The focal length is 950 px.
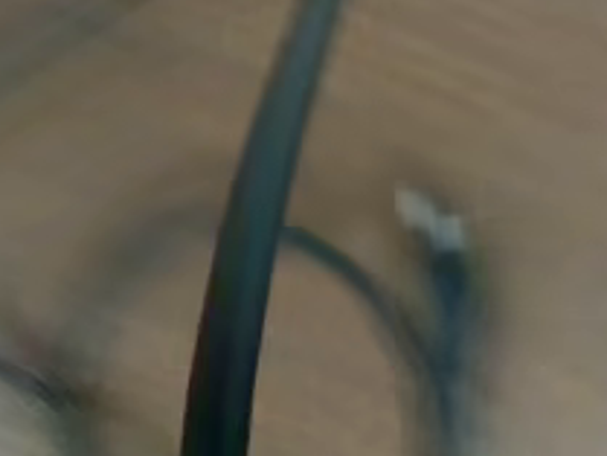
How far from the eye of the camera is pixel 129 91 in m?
0.278

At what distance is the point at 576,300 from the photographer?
262 mm

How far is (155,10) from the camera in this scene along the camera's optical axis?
0.912 ft

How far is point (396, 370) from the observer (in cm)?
26.6

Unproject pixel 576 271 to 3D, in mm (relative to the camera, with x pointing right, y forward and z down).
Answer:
(72, 262, 12)

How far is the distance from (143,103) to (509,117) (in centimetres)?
10.4

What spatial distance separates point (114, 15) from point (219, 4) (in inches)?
1.26

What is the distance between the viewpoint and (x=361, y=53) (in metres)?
0.271

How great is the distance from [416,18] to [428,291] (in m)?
0.076

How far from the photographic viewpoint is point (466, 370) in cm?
26.4

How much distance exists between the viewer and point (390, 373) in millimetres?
266

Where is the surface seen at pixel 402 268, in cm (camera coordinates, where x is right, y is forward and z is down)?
(2.7, 26.7, 1.1)

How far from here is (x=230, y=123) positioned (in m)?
0.274

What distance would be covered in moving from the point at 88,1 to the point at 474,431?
168mm

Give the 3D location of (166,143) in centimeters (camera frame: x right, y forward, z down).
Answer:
(-4.1, 27.6, -2.5)

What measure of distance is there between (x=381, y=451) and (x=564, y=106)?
107 millimetres

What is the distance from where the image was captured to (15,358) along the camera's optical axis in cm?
27.8

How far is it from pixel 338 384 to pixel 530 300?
0.057 metres
